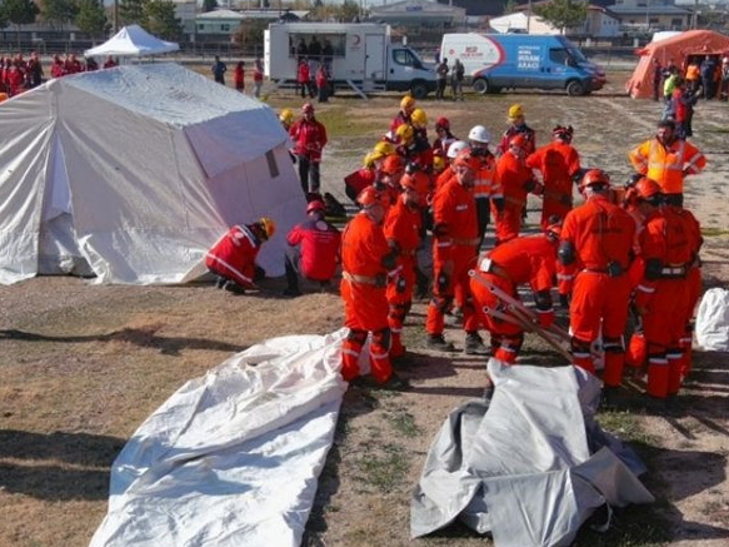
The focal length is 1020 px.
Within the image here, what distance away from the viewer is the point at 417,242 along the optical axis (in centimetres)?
828

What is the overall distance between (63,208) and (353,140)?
42.1 ft

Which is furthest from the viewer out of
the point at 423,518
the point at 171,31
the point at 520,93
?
the point at 171,31

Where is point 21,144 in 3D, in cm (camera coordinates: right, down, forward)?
(-396, -149, 1151)

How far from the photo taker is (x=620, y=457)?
6.20 meters

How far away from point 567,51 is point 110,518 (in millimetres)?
32499

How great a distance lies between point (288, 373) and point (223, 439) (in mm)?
1168

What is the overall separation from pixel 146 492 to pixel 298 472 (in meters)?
0.94

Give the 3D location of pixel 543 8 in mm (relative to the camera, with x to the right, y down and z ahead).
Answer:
(12953, -19357, 75379)

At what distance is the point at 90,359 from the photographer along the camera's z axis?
8834 mm

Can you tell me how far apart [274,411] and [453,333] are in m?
2.87

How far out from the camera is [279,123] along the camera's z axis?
44.8ft

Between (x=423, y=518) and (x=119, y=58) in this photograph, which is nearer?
(x=423, y=518)

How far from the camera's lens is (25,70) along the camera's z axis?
32.2 meters

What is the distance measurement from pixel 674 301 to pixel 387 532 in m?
3.03

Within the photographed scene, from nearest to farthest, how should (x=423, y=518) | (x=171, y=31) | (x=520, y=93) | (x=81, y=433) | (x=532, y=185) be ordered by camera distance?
1. (x=423, y=518)
2. (x=81, y=433)
3. (x=532, y=185)
4. (x=520, y=93)
5. (x=171, y=31)

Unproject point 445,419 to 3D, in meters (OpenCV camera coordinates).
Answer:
(0.54, 0.99, 6.98)

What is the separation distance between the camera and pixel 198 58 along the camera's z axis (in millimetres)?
60973

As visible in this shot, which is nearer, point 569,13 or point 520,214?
point 520,214

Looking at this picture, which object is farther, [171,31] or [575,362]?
[171,31]

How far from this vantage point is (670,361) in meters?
7.75

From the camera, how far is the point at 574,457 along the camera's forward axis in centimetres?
582

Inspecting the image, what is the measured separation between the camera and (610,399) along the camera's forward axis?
25.6 feet
